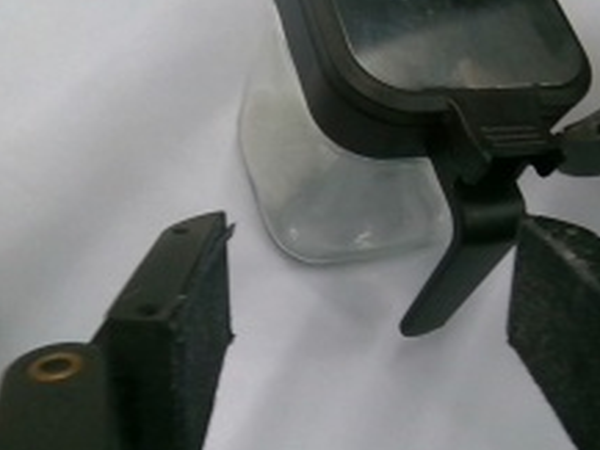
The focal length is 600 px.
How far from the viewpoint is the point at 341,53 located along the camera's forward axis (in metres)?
0.14

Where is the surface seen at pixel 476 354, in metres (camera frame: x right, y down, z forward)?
(0.062, 0.046, 0.208)

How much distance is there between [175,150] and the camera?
0.22 metres

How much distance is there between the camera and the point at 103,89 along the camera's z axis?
0.23 metres

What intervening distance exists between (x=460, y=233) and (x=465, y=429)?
0.277 feet

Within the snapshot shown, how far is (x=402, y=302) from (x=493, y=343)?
0.04m

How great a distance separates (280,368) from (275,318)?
1.7 cm

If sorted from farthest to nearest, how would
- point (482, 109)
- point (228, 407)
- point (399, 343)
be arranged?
1. point (399, 343)
2. point (228, 407)
3. point (482, 109)

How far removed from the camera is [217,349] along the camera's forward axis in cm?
9.3

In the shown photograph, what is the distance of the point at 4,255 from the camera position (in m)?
0.19

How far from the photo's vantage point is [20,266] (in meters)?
0.19

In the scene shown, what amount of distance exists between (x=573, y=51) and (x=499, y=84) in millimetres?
29

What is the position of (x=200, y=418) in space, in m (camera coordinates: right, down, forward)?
(-0.014, 0.027, 0.082)

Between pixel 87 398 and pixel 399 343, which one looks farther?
pixel 399 343

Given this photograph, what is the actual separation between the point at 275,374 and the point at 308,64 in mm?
94

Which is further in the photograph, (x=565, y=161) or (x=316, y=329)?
(x=316, y=329)

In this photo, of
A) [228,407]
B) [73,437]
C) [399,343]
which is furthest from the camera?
[399,343]

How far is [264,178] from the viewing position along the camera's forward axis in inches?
8.67

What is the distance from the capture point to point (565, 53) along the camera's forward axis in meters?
0.16

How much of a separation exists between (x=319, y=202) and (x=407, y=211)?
3.5cm

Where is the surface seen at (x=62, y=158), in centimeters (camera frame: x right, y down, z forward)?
(-8.1, -2.2, 20.7)

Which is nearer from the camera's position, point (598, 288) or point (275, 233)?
point (598, 288)

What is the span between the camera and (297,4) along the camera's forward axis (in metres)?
0.16
